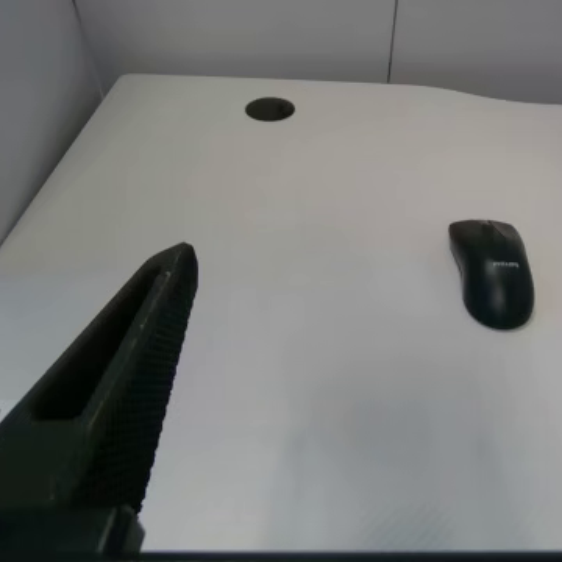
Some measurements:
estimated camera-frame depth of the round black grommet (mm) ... 603
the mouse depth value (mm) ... 385
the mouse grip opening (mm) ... 51
